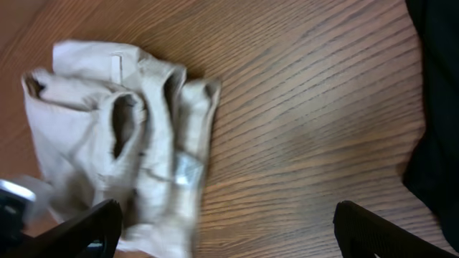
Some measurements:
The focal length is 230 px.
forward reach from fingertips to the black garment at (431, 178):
9 cm
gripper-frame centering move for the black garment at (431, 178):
right: 17 cm; down: 5 cm
